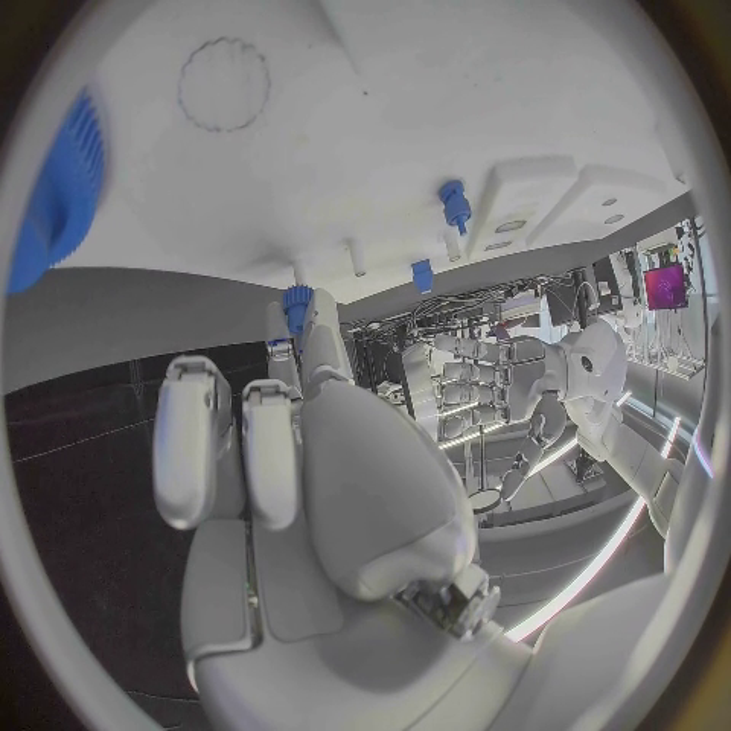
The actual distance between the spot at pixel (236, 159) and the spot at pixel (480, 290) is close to 560 mm.
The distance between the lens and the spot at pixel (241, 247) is 90 mm.
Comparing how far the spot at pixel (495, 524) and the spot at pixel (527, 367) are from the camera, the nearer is the spot at pixel (527, 367).
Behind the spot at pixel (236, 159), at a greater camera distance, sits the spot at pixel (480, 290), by 418 mm.
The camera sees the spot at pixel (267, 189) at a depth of 62 mm.
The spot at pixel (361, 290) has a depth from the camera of 235 mm.
